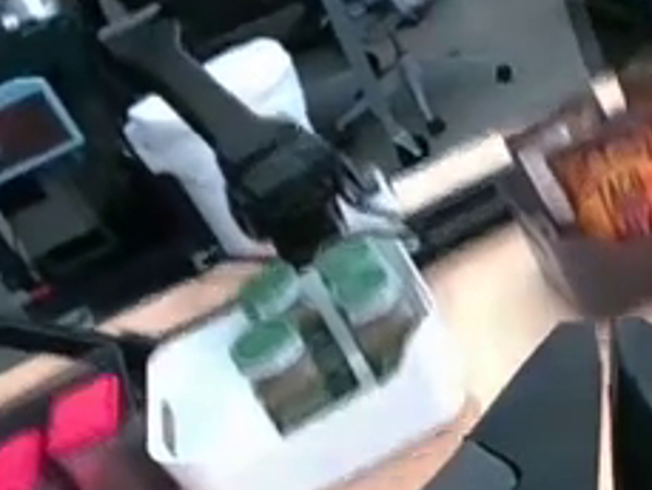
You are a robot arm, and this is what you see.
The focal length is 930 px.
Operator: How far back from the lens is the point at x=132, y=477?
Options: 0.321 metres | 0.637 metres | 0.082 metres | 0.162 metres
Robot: 0.637 metres
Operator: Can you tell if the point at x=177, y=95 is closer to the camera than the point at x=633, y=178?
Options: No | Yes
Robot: No
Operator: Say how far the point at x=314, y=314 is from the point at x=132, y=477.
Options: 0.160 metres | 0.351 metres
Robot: 0.160 metres
